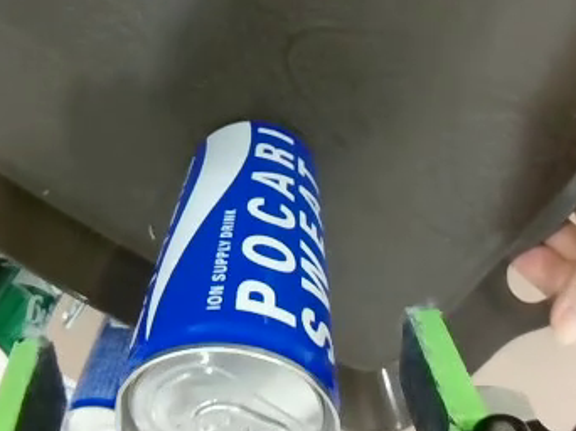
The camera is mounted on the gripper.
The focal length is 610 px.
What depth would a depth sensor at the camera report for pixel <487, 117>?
Roughly 239 millimetres.
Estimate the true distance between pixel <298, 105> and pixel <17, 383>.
Roughly 158 millimetres.
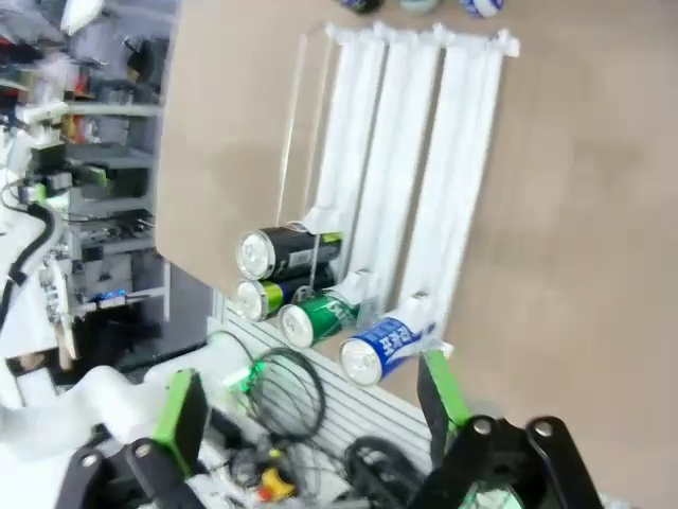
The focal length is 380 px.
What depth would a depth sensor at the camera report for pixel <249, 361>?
Roughly 917 millimetres.
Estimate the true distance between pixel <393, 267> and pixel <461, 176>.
Roughly 140 millimetres.
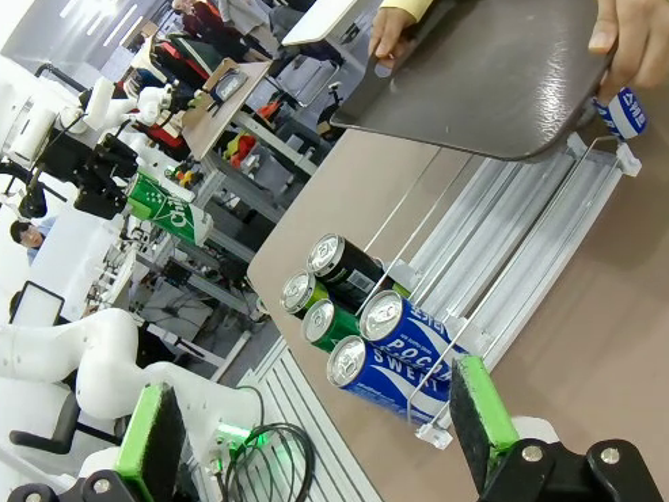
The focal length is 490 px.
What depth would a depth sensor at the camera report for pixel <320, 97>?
Roughly 3626 millimetres.
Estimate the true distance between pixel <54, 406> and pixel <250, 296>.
Roughly 1708 millimetres.
